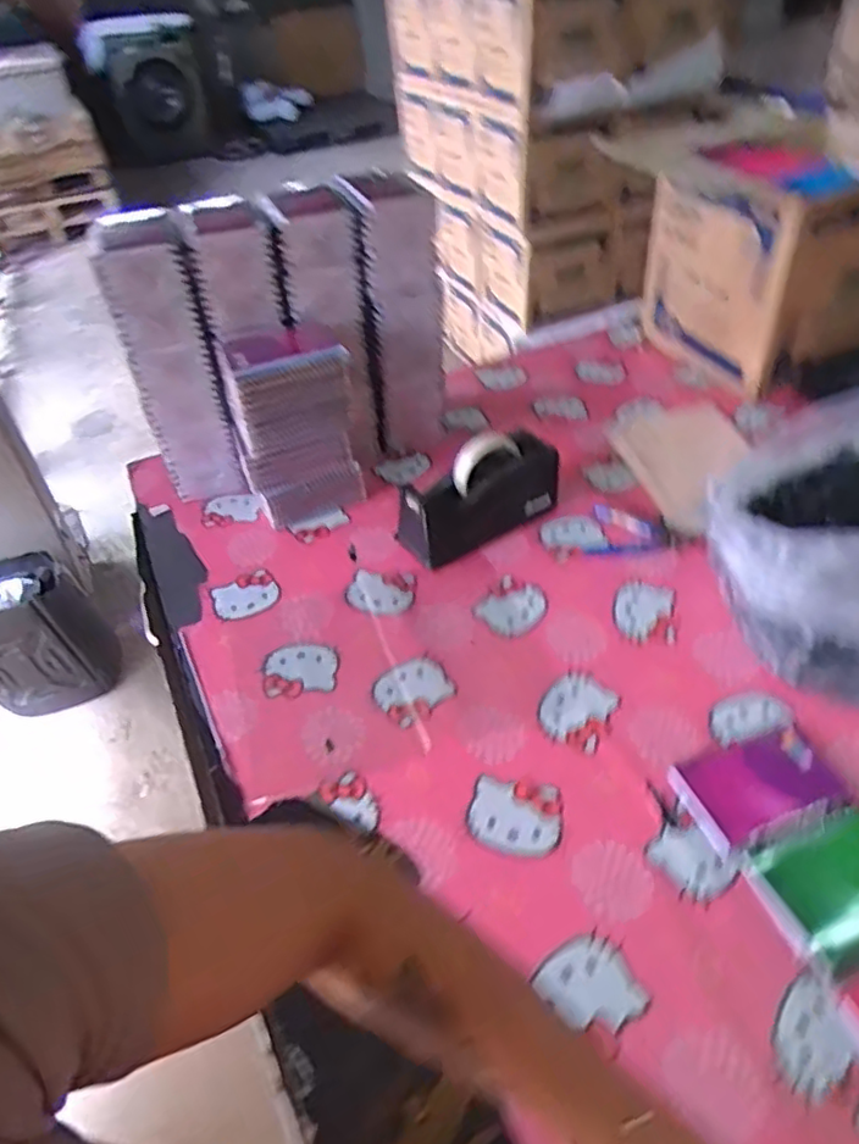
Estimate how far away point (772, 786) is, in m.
0.644
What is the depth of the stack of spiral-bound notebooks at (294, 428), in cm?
93.8
